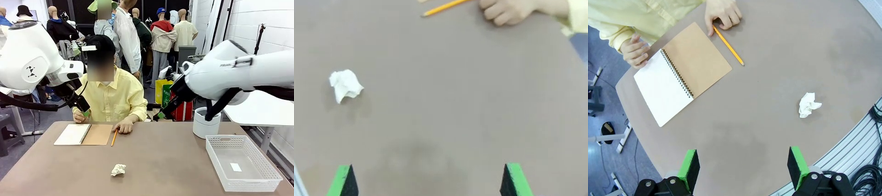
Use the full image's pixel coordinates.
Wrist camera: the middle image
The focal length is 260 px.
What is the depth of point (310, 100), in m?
0.427
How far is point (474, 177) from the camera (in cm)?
41.3
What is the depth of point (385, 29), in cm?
47.7
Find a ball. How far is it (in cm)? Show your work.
Location: (346, 85)
Edge pixels: (341, 71), (351, 97)
Size in pixels = sqrt((351 - 341)**2 + (97 - 71)**2) = 28 px
Actual size ~ 4.7 cm
Distance from the camera = focal length * actual size / size in pixels = 260 * 4.7 / 28 = 43.6 cm
